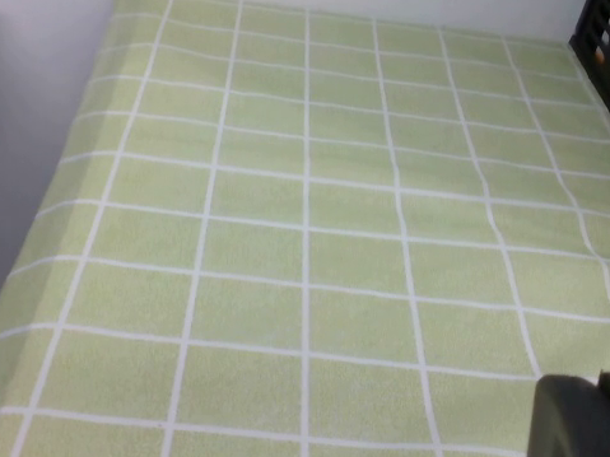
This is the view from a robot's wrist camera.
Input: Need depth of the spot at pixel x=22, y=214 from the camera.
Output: Roughly 68.6 centimeters from the viewpoint.
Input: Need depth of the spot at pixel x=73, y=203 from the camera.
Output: Roughly 36.3 centimeters from the viewpoint.
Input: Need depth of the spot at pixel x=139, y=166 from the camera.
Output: Roughly 39.4 centimeters from the viewpoint.
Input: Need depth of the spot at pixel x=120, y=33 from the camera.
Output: Roughly 50.6 centimeters from the viewpoint.
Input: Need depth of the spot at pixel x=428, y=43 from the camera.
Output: Roughly 56.9 centimeters from the viewpoint.
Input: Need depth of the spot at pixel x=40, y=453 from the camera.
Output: Roughly 25.6 centimeters from the viewpoint.
